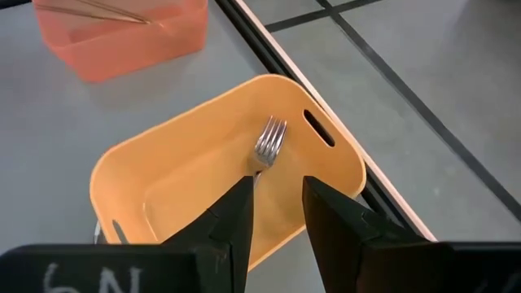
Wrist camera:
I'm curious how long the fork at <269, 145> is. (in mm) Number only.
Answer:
67
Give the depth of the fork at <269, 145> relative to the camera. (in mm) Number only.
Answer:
297
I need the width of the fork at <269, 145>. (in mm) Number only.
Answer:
27
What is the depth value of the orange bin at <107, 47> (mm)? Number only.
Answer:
303
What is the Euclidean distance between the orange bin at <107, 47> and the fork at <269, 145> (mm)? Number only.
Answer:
218
